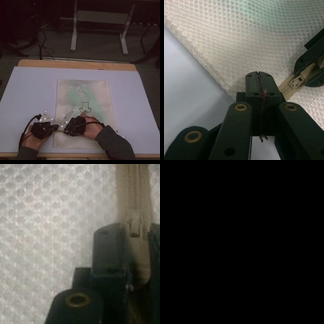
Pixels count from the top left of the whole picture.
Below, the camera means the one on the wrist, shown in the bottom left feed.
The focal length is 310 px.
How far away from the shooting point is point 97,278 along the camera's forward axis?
0.07 m

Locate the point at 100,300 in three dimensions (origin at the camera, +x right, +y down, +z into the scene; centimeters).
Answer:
(0.5, 1.2, 6.8)

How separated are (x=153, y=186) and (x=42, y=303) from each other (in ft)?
0.19

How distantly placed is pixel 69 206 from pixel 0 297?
0.04 meters

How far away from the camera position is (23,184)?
0.387 ft

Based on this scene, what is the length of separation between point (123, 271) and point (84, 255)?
0.139 ft

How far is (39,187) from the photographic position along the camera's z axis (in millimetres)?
118

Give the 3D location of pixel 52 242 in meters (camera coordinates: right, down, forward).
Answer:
(-0.010, -0.001, 0.115)

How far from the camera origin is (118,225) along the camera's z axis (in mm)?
97

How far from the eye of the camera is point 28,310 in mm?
111

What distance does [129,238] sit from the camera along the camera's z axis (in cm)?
9.8

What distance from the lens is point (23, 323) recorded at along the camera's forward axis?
4.33 inches

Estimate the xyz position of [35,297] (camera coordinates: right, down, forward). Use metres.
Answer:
(-0.015, 0.019, 0.112)

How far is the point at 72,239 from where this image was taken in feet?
0.38

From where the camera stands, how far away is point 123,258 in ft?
0.26
